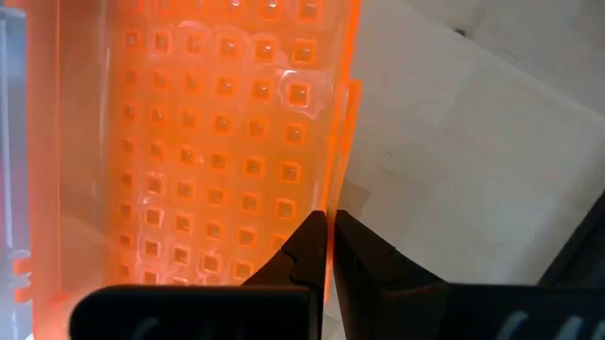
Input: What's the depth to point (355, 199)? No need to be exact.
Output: Approx. 17 centimeters.
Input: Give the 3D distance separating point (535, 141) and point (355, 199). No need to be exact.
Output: Approx. 10 centimeters.
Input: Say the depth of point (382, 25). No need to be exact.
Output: Approx. 15 centimeters.
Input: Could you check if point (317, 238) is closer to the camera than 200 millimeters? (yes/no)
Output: Yes.
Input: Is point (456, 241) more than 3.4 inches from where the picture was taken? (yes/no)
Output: Yes.
